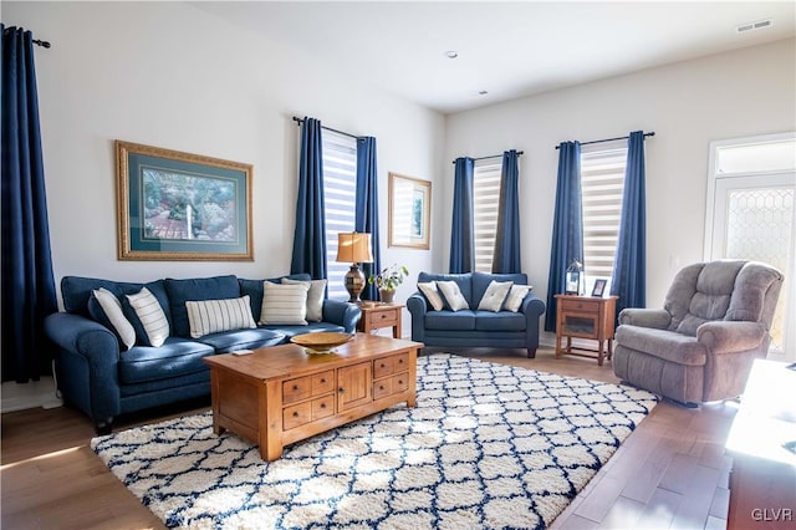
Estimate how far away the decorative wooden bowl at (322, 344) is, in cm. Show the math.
Opposite edges: (290, 339), (352, 339)
Actual size: about 39.1 cm
Apparent size = 352 - 290 = 62 px
Focal length: about 450 px
Distance from the camera = focal length * actual size / apparent size = 450 * 39.1 / 62 = 283.8 cm
